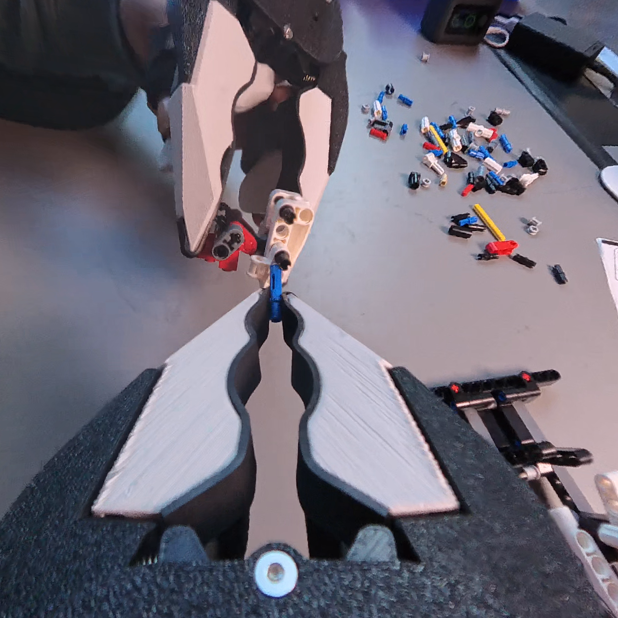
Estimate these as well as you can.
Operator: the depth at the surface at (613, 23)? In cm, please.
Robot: about 311.6cm
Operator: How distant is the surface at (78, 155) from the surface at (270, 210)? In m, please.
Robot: about 0.199m
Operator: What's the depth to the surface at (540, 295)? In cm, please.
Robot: about 29.2cm
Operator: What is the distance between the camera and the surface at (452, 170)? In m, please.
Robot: about 0.360m
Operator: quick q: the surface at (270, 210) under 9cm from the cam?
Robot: no
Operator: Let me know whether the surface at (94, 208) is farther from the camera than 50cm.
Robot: no
